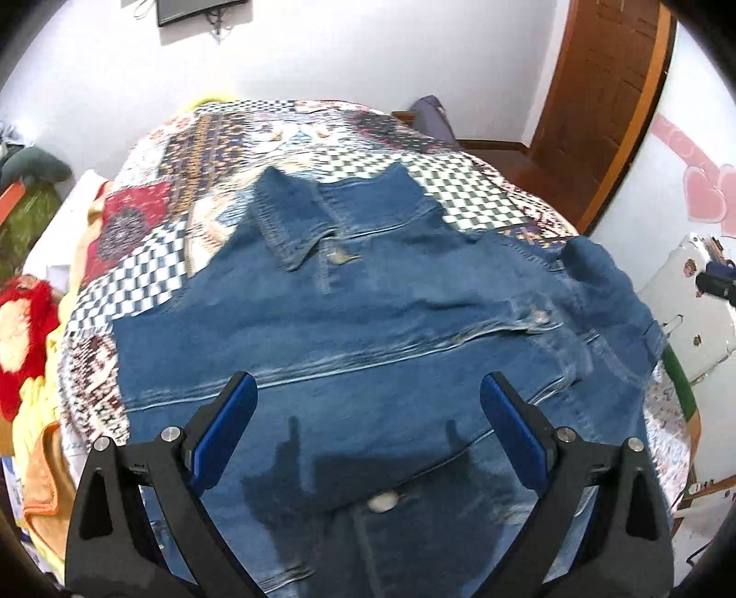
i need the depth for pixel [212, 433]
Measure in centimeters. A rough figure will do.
Around 7 cm
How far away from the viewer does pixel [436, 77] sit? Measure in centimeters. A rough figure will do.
Around 118 cm
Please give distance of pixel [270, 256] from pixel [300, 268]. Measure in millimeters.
Around 30 mm
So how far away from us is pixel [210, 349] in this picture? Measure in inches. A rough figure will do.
Around 8 in
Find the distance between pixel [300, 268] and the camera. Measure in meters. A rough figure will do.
Around 0.24 m
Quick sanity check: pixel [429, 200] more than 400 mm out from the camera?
No
